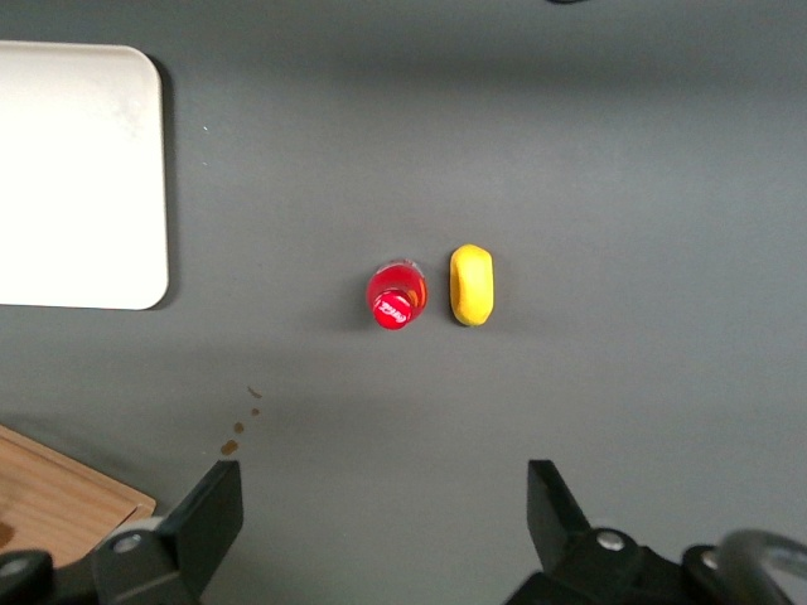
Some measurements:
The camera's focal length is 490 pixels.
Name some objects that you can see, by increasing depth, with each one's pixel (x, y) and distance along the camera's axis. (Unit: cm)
- red bottle: [397, 291]; 35.4 cm
- wooden board: [52, 502]; 49.3 cm
- white tray: [82, 192]; 51.1 cm

